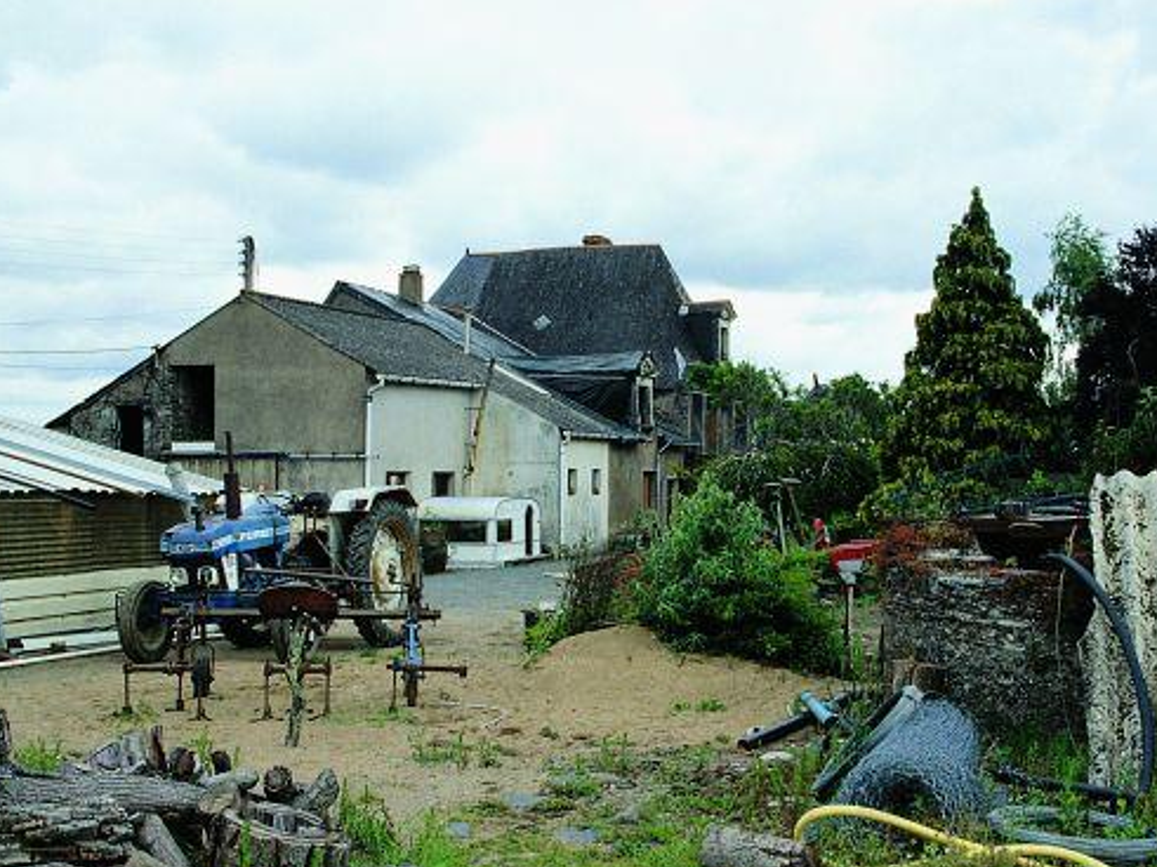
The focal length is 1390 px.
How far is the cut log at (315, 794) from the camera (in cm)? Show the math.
Endpoints: (330, 768), (309, 814)
Physical size: about 23.2 cm
Apparent size = sqrt((330 - 309)^2 + (814 - 768)^2) = 51 px
Distance = focal length * physical size / apparent size = 1390 * 23.2 / 51 = 632.3 cm
